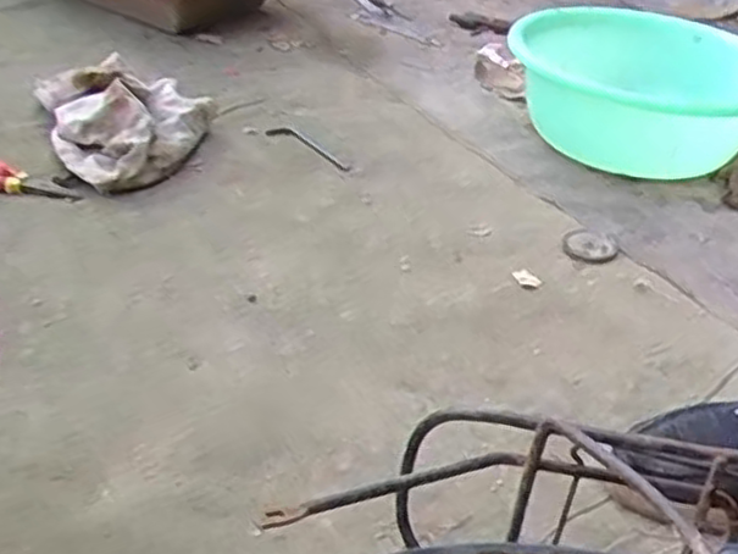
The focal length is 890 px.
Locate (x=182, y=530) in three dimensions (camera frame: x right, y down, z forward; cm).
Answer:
(-12.7, 17.2, 61.1)

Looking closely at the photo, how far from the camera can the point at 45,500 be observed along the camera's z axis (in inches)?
24.57

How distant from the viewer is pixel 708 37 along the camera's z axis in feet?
3.99

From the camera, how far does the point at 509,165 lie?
44.57 inches

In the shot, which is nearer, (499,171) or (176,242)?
(176,242)

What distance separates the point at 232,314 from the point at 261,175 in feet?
0.93

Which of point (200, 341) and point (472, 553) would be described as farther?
point (200, 341)

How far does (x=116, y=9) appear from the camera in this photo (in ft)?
4.44

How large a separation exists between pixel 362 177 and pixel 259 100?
0.846 ft

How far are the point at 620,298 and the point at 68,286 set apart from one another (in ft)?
1.71

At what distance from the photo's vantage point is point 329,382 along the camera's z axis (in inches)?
29.56

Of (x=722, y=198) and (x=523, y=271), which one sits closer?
(x=523, y=271)

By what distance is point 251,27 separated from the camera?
4.707 feet

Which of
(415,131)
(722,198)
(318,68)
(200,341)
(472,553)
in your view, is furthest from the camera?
(318,68)

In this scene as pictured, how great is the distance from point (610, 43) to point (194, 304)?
684 millimetres

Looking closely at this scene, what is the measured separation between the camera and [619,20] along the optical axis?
119.6 centimetres

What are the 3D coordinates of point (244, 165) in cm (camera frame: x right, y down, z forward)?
(-14.7, -13.2, 105.9)

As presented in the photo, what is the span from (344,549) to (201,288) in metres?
0.32

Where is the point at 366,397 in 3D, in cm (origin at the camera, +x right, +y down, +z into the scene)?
(-0.2, 9.9, 73.8)

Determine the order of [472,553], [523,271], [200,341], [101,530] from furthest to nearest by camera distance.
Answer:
[523,271] > [200,341] > [101,530] > [472,553]

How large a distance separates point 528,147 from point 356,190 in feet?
0.94

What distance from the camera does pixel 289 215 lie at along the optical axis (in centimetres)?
97.7

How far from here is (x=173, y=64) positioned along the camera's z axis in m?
1.33
